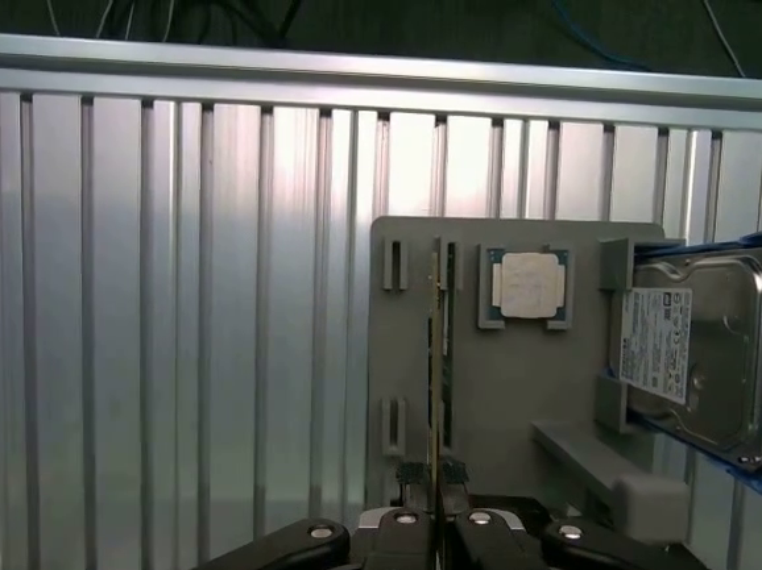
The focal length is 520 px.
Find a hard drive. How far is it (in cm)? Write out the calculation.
Location: (724, 387)
Opposite edges: (711, 252), (711, 453)
Size in the image = 453 − 252 = 201 px
Actual size ≈ 10.0 cm
Depth = focal length × actual size / size in the image = 520 × 10.0 / 201 = 25.9 cm
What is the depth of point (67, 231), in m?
0.352
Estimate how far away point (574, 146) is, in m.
0.366
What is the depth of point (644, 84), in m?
0.364
